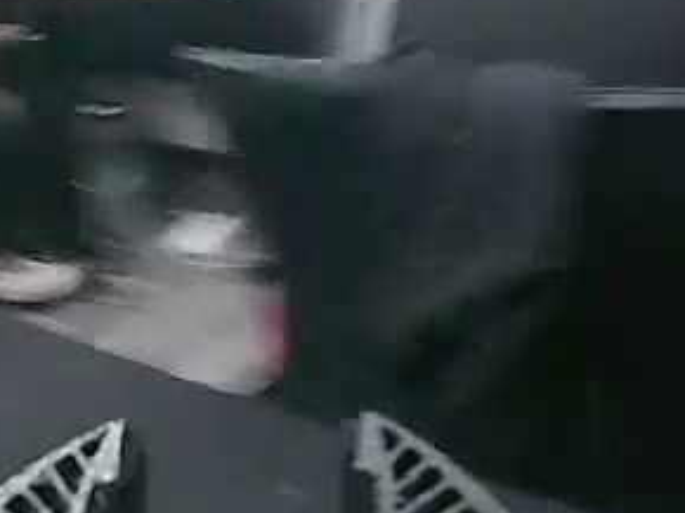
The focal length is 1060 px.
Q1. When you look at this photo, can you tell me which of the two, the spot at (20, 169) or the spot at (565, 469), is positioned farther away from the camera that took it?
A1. The spot at (20, 169)

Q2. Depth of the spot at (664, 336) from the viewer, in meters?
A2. 0.593 m

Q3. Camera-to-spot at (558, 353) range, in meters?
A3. 0.609 m

